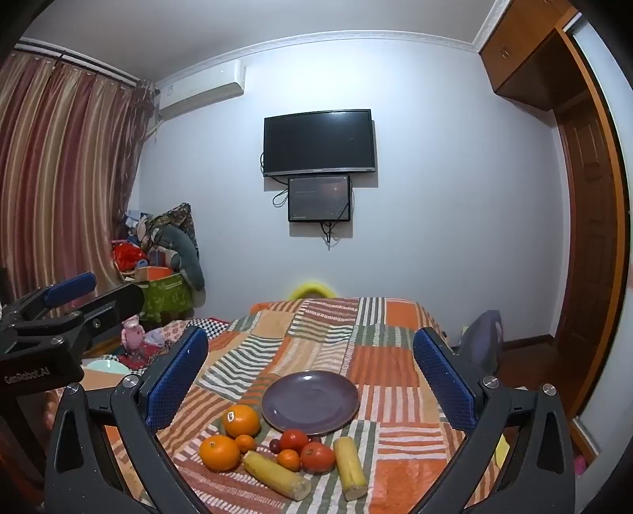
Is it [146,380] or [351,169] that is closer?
[146,380]

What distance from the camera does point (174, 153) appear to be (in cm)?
173.5

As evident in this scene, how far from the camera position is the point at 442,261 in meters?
1.45

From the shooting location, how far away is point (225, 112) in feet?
5.25

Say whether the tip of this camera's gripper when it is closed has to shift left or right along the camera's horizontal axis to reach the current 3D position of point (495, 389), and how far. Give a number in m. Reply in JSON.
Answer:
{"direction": "right", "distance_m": 0.063}

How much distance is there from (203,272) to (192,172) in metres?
0.82

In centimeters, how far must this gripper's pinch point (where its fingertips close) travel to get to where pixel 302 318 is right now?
69.2

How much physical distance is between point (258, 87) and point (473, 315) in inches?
92.37

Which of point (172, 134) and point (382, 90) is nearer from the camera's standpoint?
point (382, 90)

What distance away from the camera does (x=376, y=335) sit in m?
0.70

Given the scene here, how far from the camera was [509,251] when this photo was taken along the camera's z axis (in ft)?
4.33

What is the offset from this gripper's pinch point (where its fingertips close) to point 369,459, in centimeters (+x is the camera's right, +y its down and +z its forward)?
(9.1, 26.5, 14.6)

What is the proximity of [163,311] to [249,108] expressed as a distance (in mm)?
1542

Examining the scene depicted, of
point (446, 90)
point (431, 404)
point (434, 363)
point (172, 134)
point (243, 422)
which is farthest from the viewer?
point (172, 134)

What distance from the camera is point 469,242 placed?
138.7cm

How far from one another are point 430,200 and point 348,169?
568 millimetres

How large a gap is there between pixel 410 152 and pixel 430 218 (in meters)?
0.45

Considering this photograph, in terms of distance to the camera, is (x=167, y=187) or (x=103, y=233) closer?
(x=103, y=233)

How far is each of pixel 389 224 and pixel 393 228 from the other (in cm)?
3.4

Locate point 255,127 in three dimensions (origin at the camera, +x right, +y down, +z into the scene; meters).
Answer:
(-0.395, -0.986, 1.571)

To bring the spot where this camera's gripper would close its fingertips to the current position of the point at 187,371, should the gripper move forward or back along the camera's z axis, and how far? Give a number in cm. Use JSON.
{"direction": "back", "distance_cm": 4.1}

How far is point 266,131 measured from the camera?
1.49 metres

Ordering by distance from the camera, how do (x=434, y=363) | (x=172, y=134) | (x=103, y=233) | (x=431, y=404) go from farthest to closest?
(x=172, y=134) > (x=103, y=233) > (x=431, y=404) > (x=434, y=363)

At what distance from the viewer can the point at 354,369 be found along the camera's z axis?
1.836ft

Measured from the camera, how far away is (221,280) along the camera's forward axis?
178.5 centimetres

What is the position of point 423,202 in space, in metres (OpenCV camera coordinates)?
(0.738, -0.385, 1.422)

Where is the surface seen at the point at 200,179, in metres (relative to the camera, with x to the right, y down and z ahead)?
(-0.855, -0.650, 1.712)
